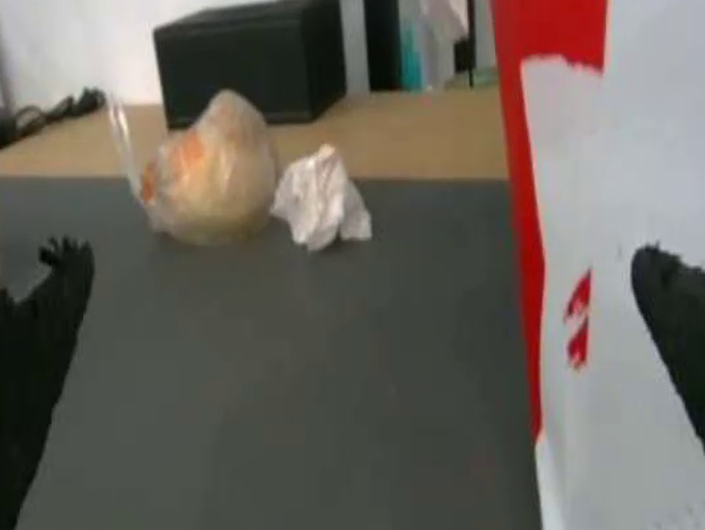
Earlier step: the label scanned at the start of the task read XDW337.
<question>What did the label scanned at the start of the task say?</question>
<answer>The label scanned at the start read XDW337.</answer>
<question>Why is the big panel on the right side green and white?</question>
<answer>It isn't green and white; the panel on the right is red and white.</answer>
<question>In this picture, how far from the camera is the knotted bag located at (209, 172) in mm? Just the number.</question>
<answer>468</answer>
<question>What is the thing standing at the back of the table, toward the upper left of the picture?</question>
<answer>A black box-shaped object</answer>
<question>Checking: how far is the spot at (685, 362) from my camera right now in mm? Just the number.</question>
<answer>108</answer>
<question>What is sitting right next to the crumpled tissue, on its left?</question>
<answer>A clear plastic bag with something inside</answer>
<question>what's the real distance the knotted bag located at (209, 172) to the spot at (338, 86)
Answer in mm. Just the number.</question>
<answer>359</answer>
